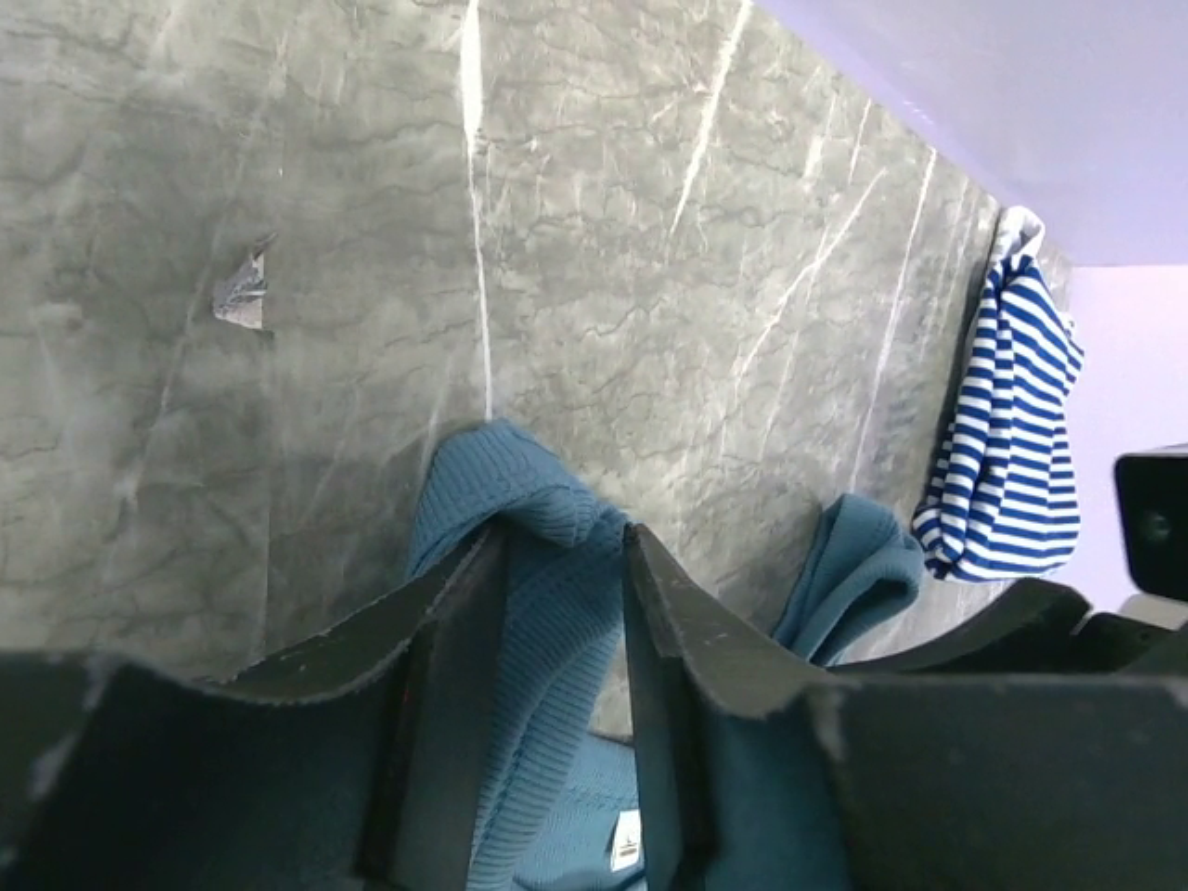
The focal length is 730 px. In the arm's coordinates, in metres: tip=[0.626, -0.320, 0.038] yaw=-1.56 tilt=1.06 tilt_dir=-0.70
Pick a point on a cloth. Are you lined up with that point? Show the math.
Cloth: pixel (864, 567)
Going straight down, the gripper lands at: (562, 536)
Gap right in the image ≈ 0.144 m
Gap up in the image ≈ -0.040 m
Image right, in the arm's axes = (cos(yaw), sin(yaw)) = (cos(-1.56), sin(-1.56)) = (0.011, -1.000)
Image up, in the arm's axes = (-sin(yaw), cos(yaw)) = (1.000, 0.011)
Move = gap right · image right + gap up · image up = 0.144 · (0.011, -1.000) + (-0.040) · (1.000, 0.011) = (-0.038, -0.144) m
New position = tip + move = (0.626, -0.320) + (-0.038, -0.144) = (0.588, -0.464) m
Length of the move = √((-0.038)² + (-0.144)²) = 0.149 m
Lined up (within 0.02 m)? 0.149 ≥ 0.02, so no
